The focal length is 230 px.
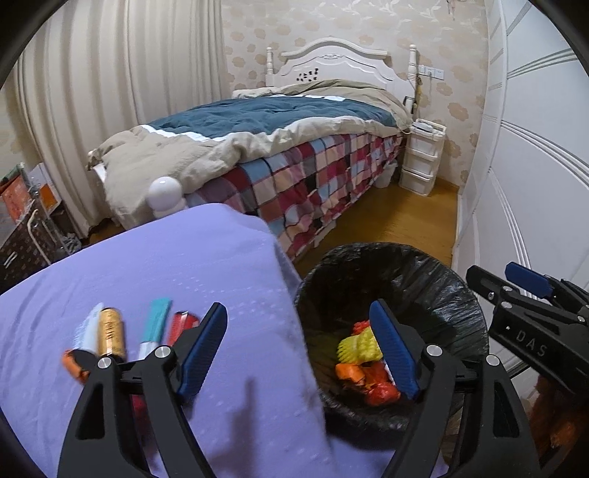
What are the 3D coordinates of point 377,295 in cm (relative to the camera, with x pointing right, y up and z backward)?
(13.7, -8.3, -36.2)

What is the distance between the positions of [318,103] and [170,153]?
35.37 inches

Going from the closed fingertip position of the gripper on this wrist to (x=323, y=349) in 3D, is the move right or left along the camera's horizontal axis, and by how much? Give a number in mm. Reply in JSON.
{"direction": "right", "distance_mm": 35}

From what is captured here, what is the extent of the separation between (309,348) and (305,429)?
6.20 inches

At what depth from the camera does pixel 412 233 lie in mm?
1244

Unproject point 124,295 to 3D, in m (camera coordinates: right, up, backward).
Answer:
(-0.185, -0.051, -0.185)

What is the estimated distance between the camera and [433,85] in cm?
122.7

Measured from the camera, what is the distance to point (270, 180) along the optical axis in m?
0.53

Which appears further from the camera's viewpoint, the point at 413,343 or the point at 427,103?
the point at 427,103

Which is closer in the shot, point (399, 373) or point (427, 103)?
point (399, 373)

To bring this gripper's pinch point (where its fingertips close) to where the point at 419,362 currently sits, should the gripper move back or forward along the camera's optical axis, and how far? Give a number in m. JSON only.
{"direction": "back", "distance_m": 0.068}

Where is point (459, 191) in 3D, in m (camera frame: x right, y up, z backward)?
(1.465, 0.500, -1.601)

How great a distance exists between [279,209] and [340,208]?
40.9 cm

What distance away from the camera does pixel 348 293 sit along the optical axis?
36.6 centimetres

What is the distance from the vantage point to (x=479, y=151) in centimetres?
109.1

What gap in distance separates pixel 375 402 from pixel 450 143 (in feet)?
6.59

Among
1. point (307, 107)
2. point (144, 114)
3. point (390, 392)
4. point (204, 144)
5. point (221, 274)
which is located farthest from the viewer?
point (144, 114)

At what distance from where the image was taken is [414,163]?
1.47 metres

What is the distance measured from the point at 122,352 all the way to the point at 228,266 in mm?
134

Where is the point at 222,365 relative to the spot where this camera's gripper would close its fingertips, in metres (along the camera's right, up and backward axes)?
(-0.054, -0.050, -0.009)

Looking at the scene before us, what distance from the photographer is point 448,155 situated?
1514mm

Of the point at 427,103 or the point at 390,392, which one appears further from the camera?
the point at 427,103

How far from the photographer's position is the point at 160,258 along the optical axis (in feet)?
0.74

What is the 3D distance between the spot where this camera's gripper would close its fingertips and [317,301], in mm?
192

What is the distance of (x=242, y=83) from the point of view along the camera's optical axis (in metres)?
2.01

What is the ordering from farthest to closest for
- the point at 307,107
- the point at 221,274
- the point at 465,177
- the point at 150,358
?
1. the point at 465,177
2. the point at 307,107
3. the point at 221,274
4. the point at 150,358

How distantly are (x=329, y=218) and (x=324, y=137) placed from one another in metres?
0.32
